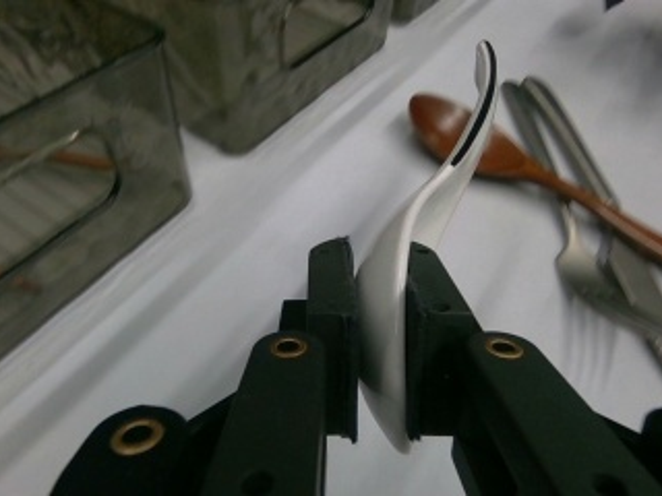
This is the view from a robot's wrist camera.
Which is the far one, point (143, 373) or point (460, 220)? point (460, 220)
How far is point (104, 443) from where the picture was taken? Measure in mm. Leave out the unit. 54
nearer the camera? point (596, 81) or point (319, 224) point (319, 224)
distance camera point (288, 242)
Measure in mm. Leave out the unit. 196
